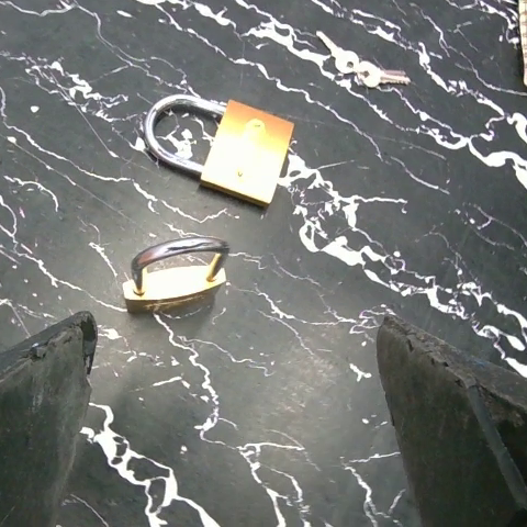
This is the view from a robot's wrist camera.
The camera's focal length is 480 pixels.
- jaw tips to the key seen at column 373, row 76 forward along the gripper's axis (centimetres): 28.0
- sideways move to the key seen at column 373, row 76 (centimetres): right: 10.7
- finger-to-padlock seen at column 240, row 169 gap (centimetres): 19.3
